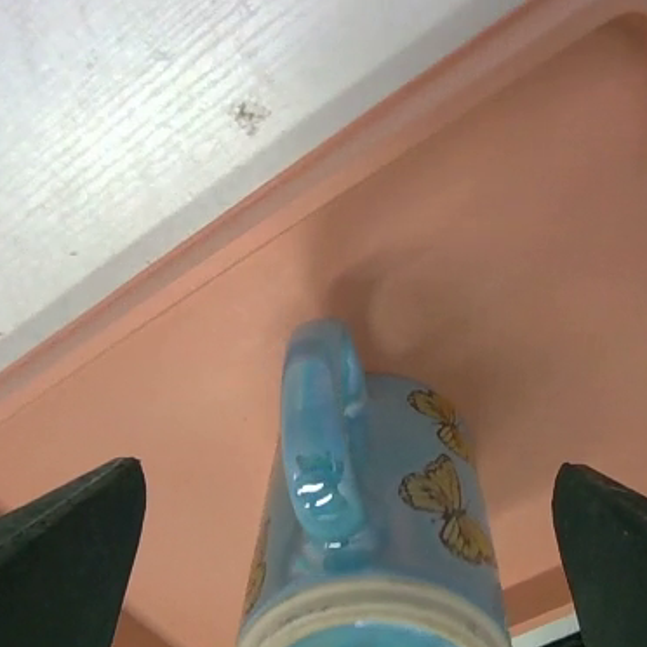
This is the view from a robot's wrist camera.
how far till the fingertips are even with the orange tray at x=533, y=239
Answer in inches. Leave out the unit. 4.7
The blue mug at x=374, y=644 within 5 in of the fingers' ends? Yes.
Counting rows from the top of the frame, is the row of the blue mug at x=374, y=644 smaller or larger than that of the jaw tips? Larger.
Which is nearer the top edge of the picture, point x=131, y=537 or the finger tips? The finger tips.
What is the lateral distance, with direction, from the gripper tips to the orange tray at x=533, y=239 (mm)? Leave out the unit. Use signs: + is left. -65
